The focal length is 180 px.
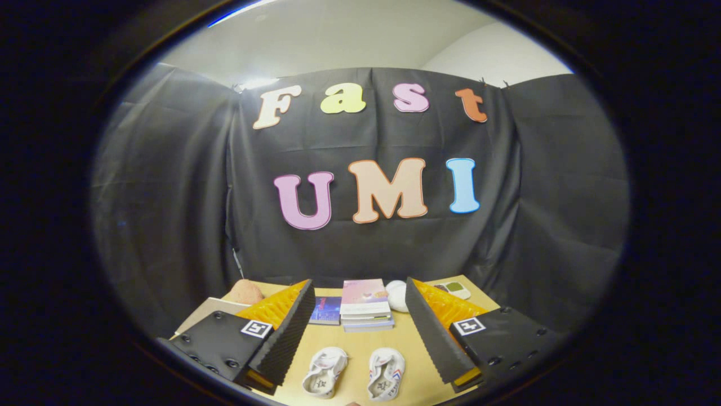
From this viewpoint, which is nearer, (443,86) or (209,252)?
(209,252)

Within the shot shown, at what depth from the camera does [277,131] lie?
0.824 meters

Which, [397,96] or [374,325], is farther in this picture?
[397,96]

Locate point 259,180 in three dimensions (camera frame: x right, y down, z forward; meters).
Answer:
(-0.546, -0.178, 0.836)

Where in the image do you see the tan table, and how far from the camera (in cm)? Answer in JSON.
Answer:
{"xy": [405, 338], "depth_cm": 43.2}

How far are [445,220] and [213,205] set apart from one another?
122.0 centimetres

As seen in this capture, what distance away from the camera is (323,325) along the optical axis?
1.658ft

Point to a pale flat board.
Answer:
(207, 312)

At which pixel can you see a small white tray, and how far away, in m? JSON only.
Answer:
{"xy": [455, 288], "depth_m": 0.659}

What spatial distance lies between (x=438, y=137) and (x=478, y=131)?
290 millimetres

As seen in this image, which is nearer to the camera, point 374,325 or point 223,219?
point 374,325

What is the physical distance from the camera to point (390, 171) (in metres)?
0.848

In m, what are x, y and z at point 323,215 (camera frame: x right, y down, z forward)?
(-0.196, 0.027, 0.862)

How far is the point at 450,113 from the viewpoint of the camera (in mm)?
820

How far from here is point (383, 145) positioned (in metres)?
0.838

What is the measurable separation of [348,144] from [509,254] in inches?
44.85

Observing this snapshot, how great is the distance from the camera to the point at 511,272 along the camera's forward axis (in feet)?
2.507

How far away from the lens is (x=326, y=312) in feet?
1.808

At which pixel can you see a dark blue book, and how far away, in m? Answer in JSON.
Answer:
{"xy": [325, 310], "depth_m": 0.562}

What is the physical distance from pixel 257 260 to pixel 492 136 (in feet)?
5.158

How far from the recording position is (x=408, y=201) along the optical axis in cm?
86.1
